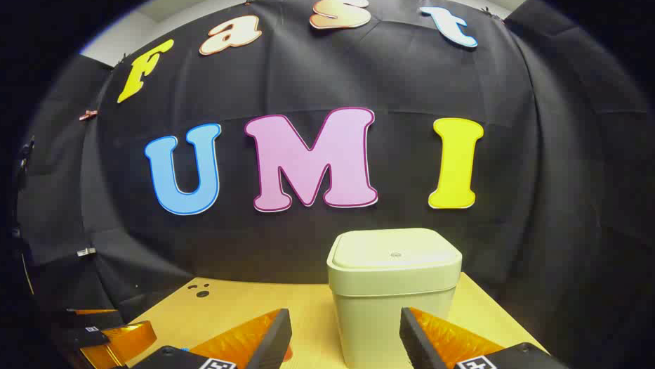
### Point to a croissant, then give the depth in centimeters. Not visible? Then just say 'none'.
none

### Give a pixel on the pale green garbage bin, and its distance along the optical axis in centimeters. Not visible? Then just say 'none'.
(x=394, y=294), 25.2 cm

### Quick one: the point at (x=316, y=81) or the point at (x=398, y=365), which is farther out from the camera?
point at (x=316, y=81)

